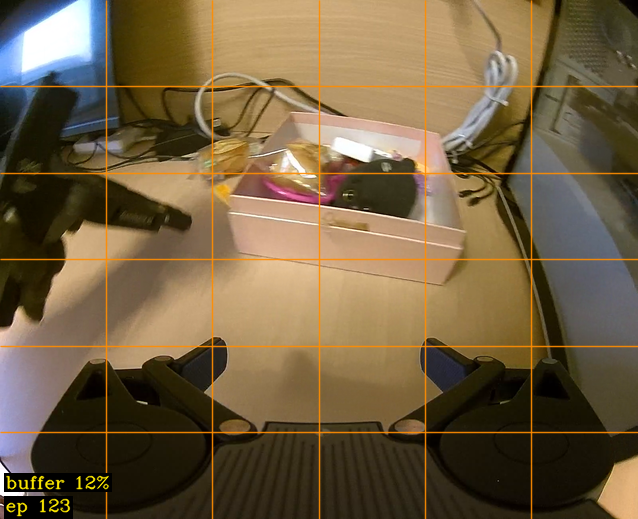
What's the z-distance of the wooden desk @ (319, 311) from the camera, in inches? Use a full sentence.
The distance from the camera to the wooden desk @ (319, 311) comes out to 9.8 inches.

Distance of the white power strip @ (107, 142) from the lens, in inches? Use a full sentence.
The estimated depth of the white power strip @ (107, 142) from the camera is 16.4 inches.

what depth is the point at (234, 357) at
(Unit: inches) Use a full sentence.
The point at (234, 357) appears at a camera distance of 8.7 inches.

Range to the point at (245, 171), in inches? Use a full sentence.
Seen from the camera, the point at (245, 171) lies at a depth of 10.2 inches.

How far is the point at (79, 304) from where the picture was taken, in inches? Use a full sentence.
Measured from the camera, the point at (79, 304) is 9.4 inches away.

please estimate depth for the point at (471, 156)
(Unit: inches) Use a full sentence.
The camera depth at the point at (471, 156) is 15.0 inches.

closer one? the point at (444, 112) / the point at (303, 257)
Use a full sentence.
Of the point at (444, 112) and the point at (303, 257), the camera is closer to the point at (303, 257).

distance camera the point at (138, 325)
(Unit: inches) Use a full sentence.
The camera is separated from the point at (138, 325) by 9.1 inches.

